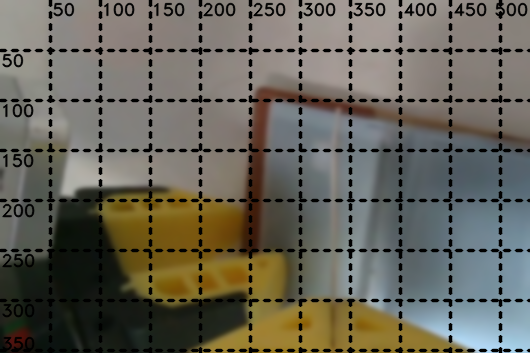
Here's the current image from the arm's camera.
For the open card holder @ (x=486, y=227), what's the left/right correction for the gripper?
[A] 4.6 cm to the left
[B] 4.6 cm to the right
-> [B]
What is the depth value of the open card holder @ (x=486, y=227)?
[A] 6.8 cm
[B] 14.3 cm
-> [B]
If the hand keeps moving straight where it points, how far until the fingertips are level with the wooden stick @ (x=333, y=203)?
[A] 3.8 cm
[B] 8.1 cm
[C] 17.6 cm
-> [B]
